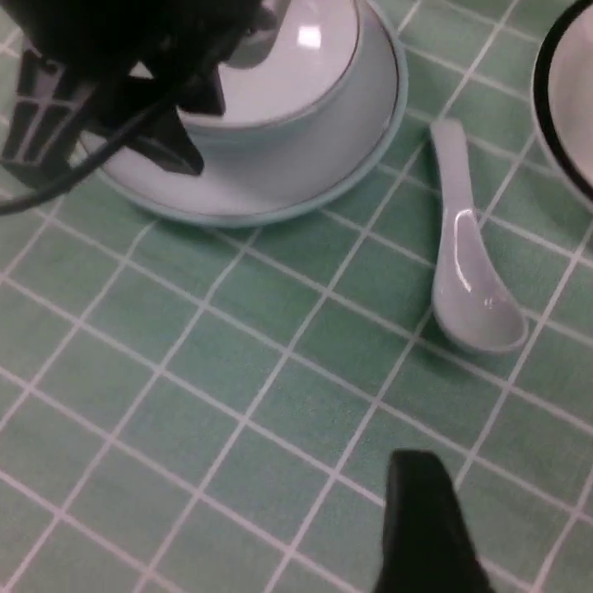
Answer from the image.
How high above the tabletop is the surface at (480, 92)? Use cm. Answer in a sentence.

Its height is 0.0 centimetres.

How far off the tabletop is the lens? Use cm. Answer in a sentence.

The camera is at 34.0 centimetres.

